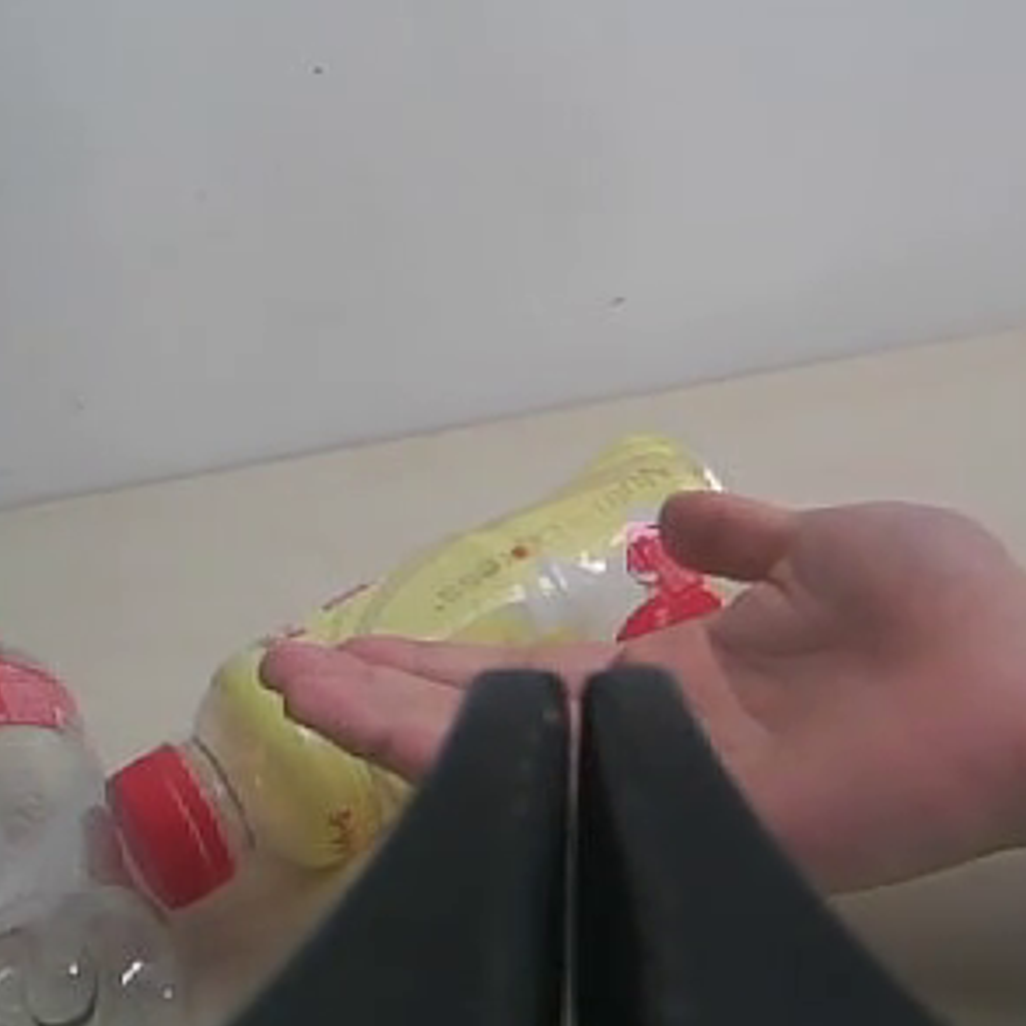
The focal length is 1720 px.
What would you say the width of the red cap near (169, 821) is?
2.5 cm
I'd like the real length of the red cap near (169, 821), please.
3.9 cm
Please tell me the depth of the red cap near (169, 821) as seen from the camera.
46.0 cm
Tell me how far into the scene the yellow bottle sits, measured from the camera.
50.5 cm
